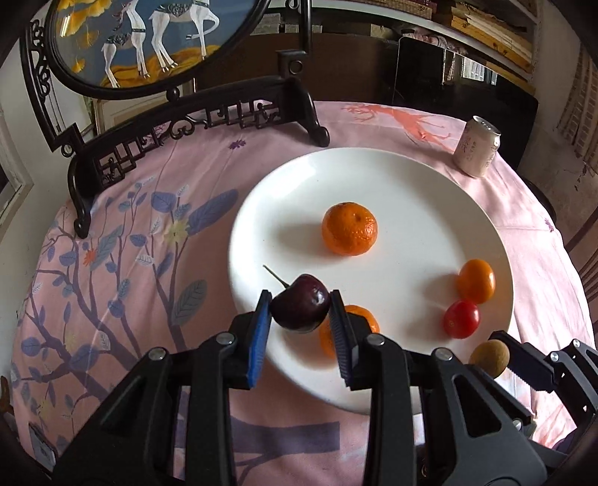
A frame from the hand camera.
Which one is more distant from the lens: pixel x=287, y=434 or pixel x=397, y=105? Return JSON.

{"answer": "pixel x=397, y=105"}

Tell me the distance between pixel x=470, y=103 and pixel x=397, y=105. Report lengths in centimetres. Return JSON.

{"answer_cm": 134.4}

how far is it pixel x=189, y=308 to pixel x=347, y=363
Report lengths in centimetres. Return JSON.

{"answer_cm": 14.0}

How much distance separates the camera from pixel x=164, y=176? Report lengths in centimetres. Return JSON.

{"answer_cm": 26.9}

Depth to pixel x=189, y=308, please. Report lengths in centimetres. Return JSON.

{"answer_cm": 16.3}

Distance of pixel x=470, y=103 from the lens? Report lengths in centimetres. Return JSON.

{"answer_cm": 135.0}

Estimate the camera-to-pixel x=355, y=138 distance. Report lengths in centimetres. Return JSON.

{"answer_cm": 32.8}

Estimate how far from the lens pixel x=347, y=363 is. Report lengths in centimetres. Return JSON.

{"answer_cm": 7.2}

